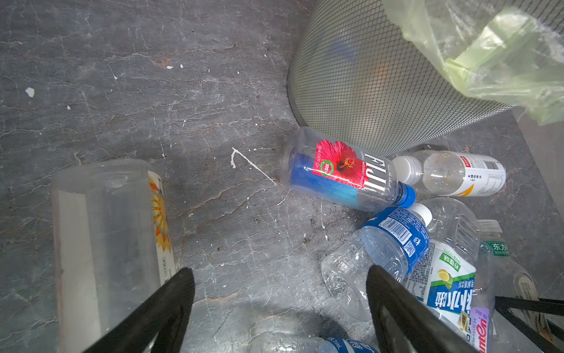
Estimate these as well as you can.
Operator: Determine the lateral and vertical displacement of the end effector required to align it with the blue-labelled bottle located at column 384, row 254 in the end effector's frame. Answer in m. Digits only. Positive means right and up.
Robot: [+0.105, -0.074]
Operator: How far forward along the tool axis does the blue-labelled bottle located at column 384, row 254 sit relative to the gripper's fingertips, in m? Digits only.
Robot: 0.080
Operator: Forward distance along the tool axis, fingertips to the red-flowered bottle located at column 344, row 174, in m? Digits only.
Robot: 0.120
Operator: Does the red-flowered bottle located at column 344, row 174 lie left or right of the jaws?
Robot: right
